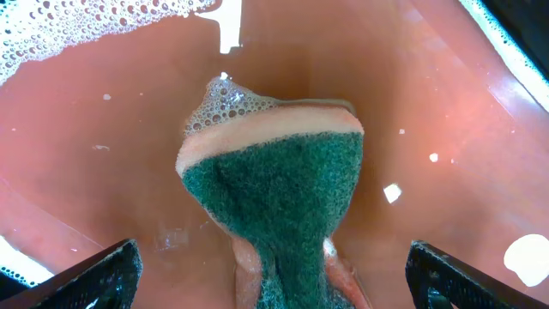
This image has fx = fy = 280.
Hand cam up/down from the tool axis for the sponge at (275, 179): up
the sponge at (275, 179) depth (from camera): 75 mm
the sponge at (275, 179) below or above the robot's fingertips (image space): above
